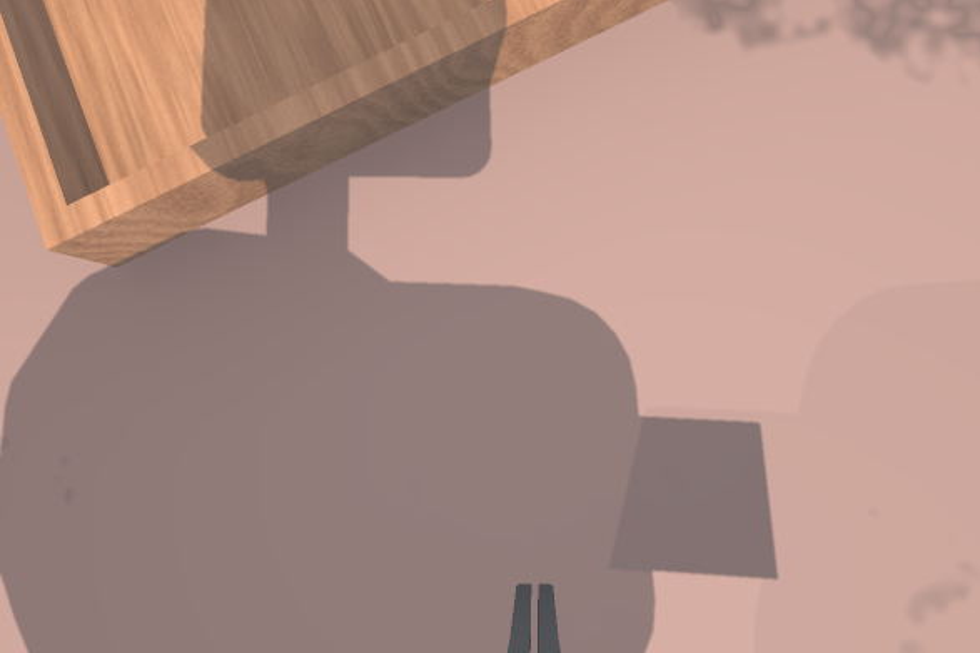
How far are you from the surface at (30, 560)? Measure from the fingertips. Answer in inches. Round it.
4

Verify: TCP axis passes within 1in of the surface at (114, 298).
No.

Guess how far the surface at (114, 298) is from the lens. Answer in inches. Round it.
5

